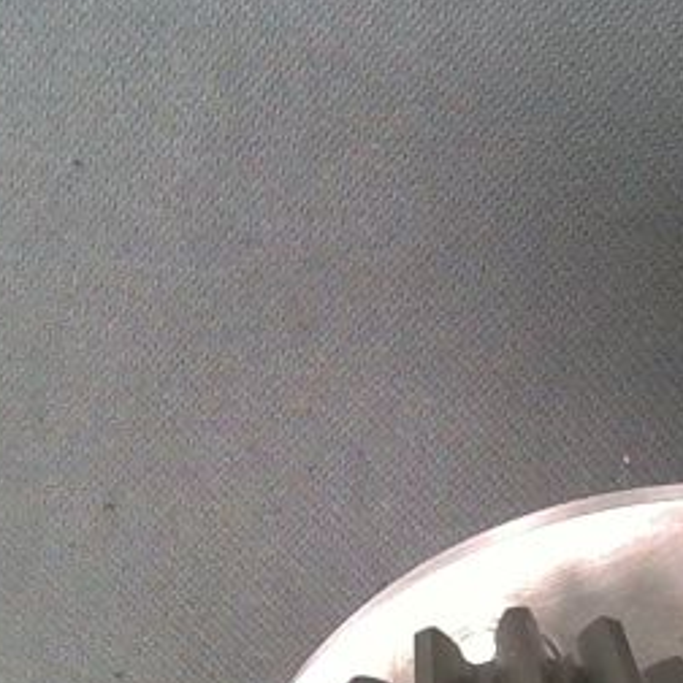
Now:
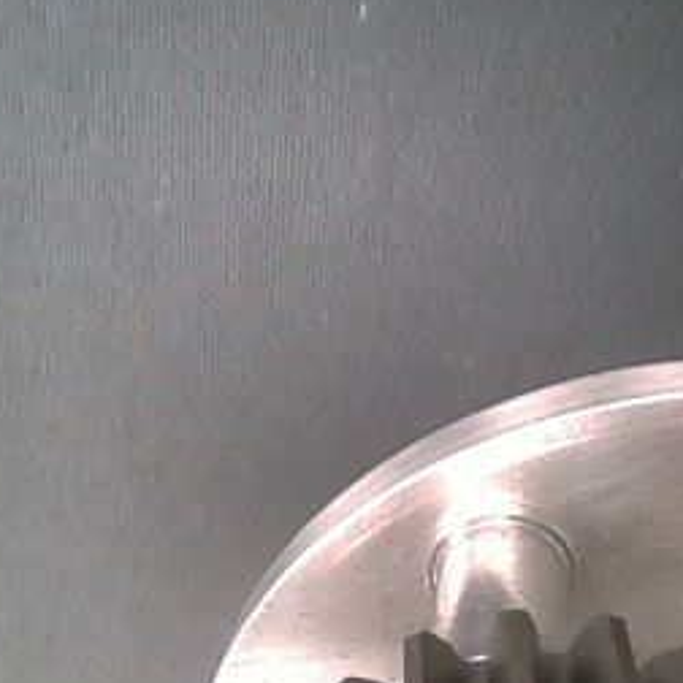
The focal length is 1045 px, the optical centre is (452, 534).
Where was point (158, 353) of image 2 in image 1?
out of view
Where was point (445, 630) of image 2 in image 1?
out of view
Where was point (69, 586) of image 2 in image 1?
out of view
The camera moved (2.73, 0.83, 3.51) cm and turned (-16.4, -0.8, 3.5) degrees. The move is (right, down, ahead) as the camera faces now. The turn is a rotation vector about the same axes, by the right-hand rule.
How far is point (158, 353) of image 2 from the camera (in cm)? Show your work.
Same point in image 1: out of view, so can't triangulate
Depth ≈ 11.6 cm
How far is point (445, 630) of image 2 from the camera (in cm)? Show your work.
Same point in image 1: out of view, so can't triangulate
Depth ≈ 12.1 cm
